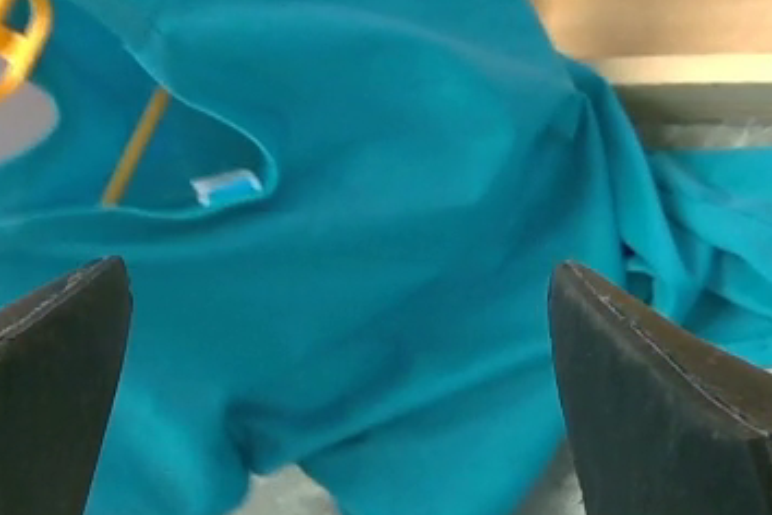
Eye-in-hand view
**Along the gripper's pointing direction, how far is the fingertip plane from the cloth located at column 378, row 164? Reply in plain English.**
Approx. 6.2 inches.

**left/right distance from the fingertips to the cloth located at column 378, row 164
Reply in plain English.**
Estimate: 0.4 inches right.

